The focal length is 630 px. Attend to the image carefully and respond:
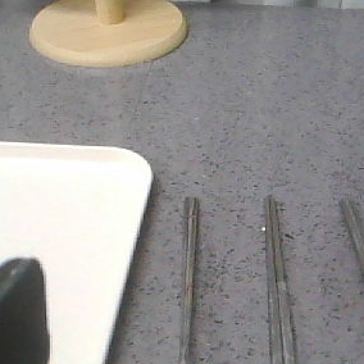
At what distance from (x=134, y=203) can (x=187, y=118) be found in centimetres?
10.8

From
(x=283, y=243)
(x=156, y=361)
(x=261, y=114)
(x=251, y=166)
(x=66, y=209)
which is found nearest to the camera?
(x=156, y=361)

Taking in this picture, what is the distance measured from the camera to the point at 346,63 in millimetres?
561

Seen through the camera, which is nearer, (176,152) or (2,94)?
(176,152)

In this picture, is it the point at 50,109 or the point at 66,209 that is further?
the point at 50,109

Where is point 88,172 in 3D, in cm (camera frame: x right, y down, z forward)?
(-6.3, -0.7, 44.3)

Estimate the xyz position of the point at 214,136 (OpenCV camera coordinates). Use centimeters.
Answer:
(2.5, -3.4, 47.6)

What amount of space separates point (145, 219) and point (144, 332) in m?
0.086

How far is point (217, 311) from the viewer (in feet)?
1.151

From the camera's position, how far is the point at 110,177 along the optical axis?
43.8 centimetres

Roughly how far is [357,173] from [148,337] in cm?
19.1

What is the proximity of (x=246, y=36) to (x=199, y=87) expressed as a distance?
0.108 m

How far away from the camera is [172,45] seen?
1.920ft

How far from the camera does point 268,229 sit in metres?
0.397

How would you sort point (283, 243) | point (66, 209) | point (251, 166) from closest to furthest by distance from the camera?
point (283, 243)
point (66, 209)
point (251, 166)

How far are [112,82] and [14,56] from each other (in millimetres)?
101

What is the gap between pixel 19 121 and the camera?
19.53 inches

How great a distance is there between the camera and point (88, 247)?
1.277 ft

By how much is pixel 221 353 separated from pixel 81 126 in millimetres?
226

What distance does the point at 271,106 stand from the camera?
20.00 inches

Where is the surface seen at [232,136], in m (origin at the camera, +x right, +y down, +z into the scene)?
(0.038, -0.034, 0.476)

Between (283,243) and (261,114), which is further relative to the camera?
(261,114)

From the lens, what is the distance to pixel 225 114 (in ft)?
1.637
